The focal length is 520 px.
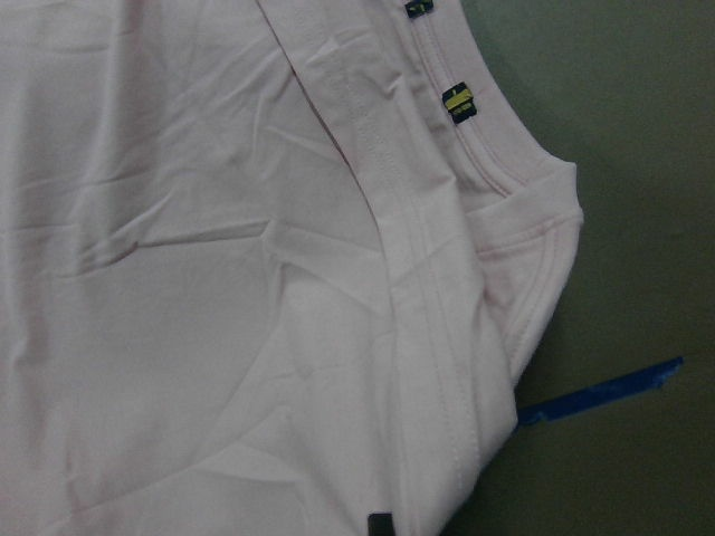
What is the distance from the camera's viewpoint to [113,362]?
0.867 ft

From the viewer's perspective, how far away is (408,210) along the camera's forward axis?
237mm

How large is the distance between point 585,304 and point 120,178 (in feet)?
0.778

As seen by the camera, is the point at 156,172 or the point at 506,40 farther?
the point at 156,172

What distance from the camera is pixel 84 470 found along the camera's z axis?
25.2 cm

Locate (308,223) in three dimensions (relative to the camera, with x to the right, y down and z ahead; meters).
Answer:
(-0.024, -0.021, 0.250)

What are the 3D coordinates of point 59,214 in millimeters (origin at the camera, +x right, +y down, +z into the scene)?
(-158, -27, 272)

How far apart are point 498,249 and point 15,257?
0.808ft

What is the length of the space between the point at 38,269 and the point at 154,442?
0.110 meters

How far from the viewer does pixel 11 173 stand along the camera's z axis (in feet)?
0.901

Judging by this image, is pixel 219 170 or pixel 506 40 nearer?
pixel 506 40

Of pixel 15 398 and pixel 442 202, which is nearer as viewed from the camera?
pixel 442 202

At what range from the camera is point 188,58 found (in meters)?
0.257

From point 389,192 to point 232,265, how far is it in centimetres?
8.5

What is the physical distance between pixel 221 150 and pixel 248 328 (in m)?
0.090

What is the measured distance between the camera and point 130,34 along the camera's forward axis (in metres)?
0.260

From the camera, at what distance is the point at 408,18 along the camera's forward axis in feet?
0.788

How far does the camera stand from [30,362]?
267mm

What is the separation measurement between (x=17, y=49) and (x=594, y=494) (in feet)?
1.208

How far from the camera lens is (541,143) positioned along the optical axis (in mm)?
234

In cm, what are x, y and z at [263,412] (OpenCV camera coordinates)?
(-4.5, 6.9, 24.3)
